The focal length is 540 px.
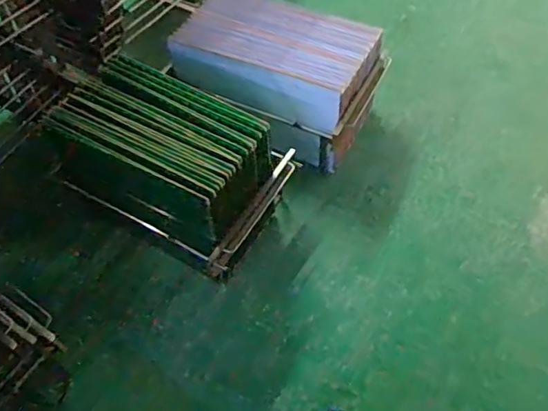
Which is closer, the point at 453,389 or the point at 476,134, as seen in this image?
the point at 453,389

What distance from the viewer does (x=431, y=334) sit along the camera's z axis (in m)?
1.448

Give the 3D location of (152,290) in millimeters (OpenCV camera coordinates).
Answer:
(-330, 232, 1453)

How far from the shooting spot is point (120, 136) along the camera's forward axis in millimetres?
1358

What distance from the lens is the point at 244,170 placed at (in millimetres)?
1343

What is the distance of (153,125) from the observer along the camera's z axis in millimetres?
1390

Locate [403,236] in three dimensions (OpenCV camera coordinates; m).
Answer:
(0.388, 0.092, 1.622)

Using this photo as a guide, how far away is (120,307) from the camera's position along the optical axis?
56.50 inches

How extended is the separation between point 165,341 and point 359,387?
0.525 meters

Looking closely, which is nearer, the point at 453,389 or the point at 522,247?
the point at 453,389

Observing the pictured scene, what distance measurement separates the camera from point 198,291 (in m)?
1.490

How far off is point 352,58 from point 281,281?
0.666 metres

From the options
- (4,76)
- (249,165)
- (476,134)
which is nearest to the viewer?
(249,165)

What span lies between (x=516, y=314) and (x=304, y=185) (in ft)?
2.285

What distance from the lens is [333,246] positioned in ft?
5.309

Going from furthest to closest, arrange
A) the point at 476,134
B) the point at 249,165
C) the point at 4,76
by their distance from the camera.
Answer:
the point at 476,134 > the point at 4,76 > the point at 249,165

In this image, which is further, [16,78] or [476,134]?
[476,134]

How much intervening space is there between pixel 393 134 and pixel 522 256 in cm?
56.7

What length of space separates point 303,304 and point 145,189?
0.540 meters

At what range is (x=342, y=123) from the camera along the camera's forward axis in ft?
5.145

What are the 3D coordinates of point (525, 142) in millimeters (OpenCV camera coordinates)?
(836, -210, 1808)

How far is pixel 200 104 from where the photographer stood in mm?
1405

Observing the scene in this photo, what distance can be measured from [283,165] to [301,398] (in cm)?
62.2
